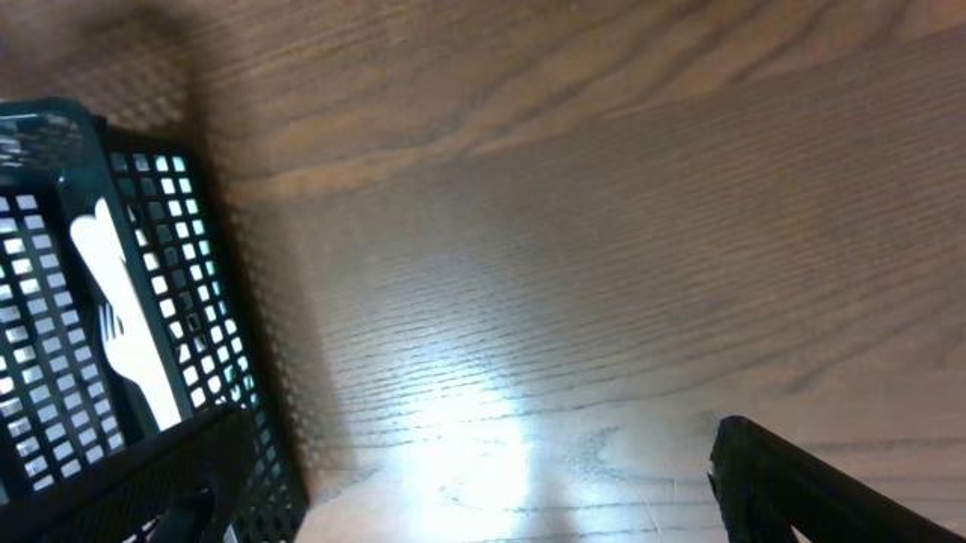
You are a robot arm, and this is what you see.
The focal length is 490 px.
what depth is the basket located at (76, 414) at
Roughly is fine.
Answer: 30 centimeters
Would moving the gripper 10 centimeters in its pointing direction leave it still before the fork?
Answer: yes
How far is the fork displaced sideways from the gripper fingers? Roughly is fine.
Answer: 23 centimeters left
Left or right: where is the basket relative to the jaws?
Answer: left
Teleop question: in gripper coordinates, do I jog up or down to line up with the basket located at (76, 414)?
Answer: down
